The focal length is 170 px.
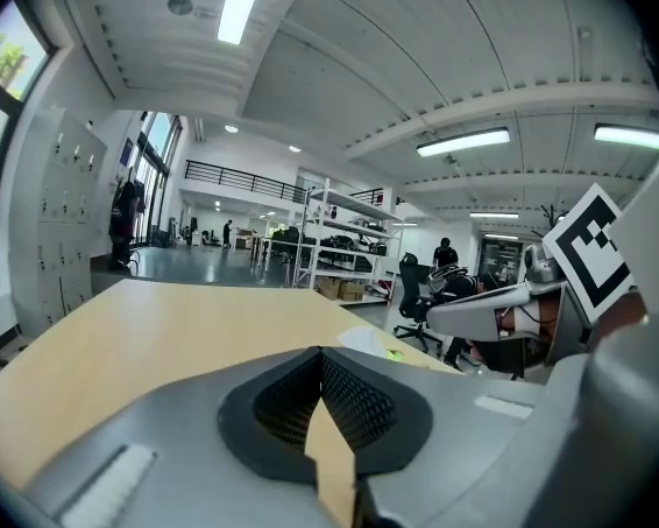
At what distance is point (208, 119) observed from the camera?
167.4 cm

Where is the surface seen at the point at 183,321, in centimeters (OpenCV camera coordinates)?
(-41.3, 16.4, 39.7)

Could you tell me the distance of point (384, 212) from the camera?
3.138 metres

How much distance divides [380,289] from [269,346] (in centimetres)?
337.9

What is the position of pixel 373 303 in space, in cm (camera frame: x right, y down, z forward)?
(88.2, 79.7, 347.0)

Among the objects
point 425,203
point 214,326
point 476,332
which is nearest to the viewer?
point 476,332

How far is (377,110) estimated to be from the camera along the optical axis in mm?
1755

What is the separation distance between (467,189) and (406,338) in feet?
11.746

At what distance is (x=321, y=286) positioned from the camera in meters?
2.860

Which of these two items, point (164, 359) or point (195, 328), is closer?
point (164, 359)

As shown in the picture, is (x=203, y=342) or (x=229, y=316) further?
(x=229, y=316)

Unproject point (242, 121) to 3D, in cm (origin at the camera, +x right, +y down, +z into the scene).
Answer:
(-114.8, -193.5, 184.1)

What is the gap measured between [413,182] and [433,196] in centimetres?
98.3

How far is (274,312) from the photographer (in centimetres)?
61.8

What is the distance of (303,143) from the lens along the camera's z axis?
8.004 feet

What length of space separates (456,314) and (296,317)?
21.69 inches

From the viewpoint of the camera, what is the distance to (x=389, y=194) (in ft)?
12.404

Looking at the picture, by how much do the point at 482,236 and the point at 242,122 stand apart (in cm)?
750.9

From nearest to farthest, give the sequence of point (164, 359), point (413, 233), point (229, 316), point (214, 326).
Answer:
point (164, 359)
point (214, 326)
point (229, 316)
point (413, 233)

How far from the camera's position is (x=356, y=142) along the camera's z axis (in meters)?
2.581

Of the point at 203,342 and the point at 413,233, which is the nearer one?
the point at 203,342

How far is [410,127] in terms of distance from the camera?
1.828 meters

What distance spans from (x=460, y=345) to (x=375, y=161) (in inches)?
128.19
